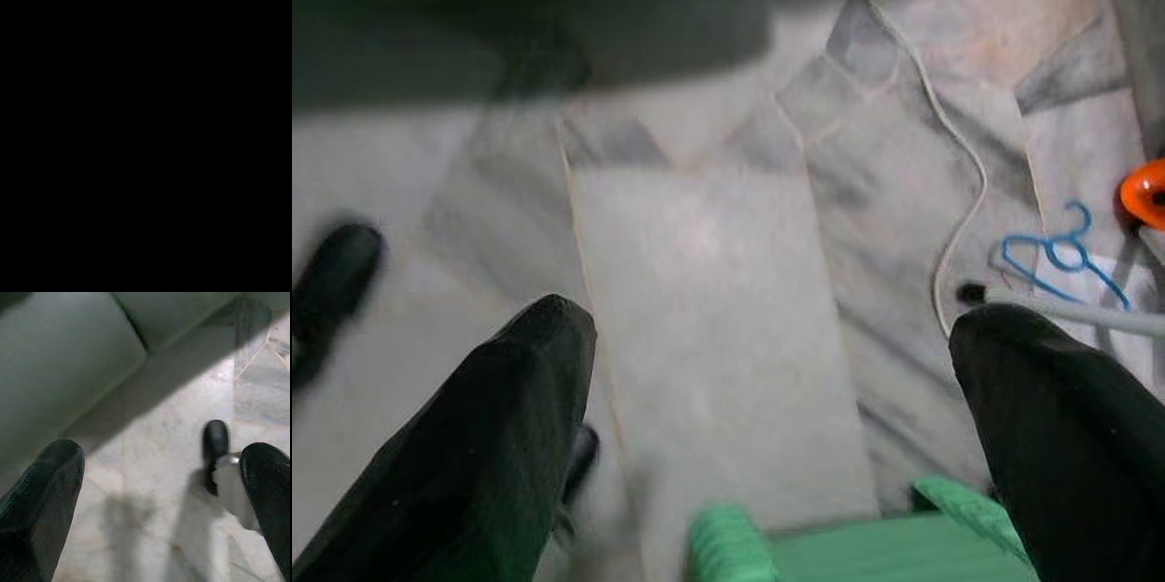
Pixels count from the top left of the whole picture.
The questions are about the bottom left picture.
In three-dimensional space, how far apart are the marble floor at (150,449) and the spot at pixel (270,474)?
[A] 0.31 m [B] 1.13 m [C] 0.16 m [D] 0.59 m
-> D
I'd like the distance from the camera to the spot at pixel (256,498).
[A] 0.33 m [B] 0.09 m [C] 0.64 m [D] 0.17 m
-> B
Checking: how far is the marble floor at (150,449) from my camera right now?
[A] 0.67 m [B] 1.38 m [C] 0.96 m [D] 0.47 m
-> A
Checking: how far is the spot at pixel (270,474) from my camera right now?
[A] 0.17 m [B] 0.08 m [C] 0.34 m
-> B
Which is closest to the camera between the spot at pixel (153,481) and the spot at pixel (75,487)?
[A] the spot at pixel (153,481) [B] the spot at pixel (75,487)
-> B
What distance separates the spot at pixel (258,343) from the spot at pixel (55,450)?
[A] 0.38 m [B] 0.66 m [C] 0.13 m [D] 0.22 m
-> B
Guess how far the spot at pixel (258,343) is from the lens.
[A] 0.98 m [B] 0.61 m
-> B
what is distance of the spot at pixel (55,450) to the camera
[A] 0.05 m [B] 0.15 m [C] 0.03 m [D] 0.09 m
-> D
